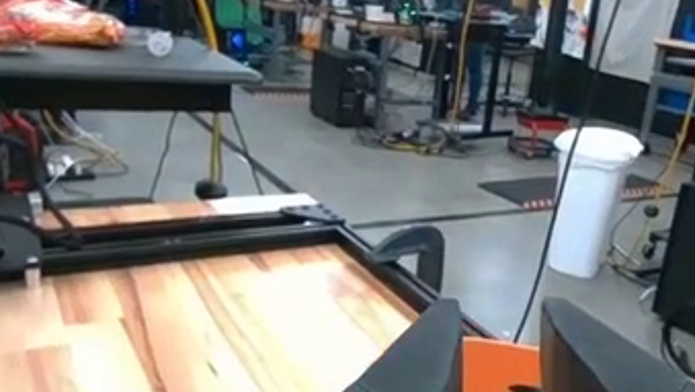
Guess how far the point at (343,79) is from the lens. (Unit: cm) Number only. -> 455.6
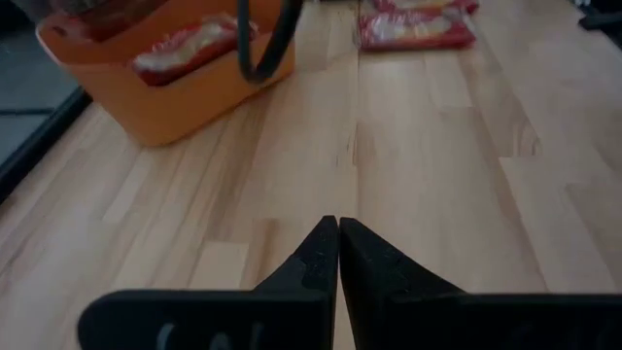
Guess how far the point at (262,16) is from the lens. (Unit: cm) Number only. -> 44.9
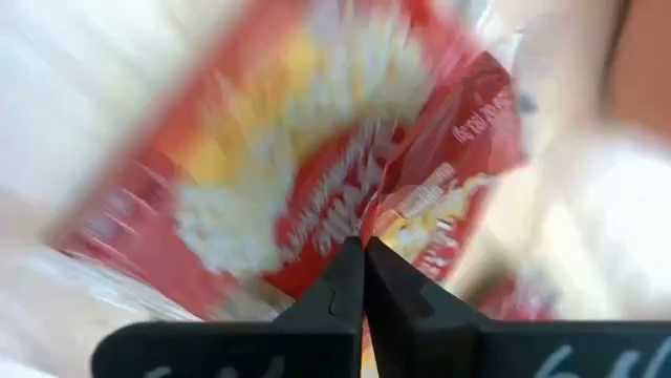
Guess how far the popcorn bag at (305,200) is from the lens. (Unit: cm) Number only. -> 13.2
